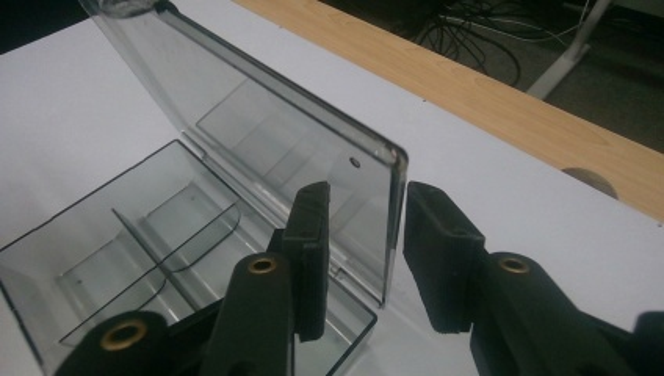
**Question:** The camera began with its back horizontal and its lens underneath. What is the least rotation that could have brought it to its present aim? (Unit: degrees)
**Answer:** 35

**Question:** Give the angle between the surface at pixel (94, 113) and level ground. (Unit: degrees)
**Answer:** 0

